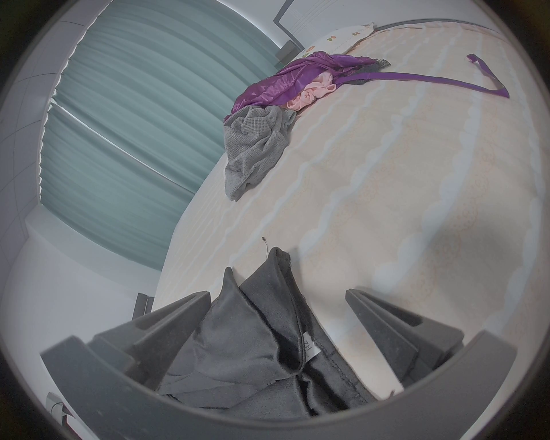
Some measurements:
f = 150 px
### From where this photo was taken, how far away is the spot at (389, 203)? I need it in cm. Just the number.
9.9

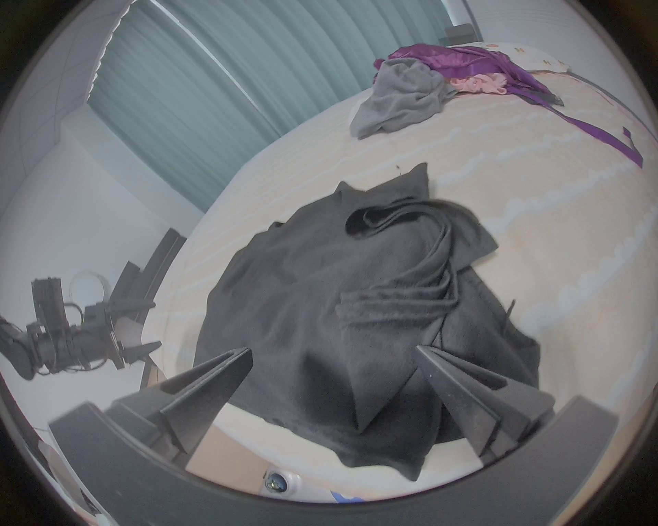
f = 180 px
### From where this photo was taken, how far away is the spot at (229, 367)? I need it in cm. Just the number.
7.0

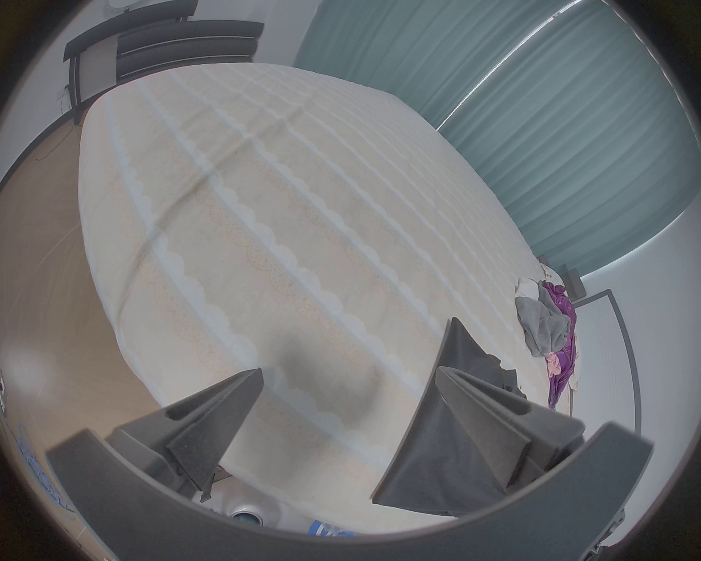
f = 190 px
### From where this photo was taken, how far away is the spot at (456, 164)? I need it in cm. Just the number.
67.8

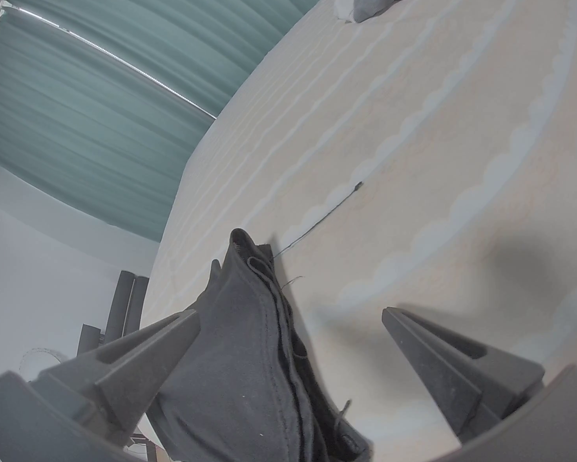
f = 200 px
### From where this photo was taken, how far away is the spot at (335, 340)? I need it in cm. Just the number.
12.0

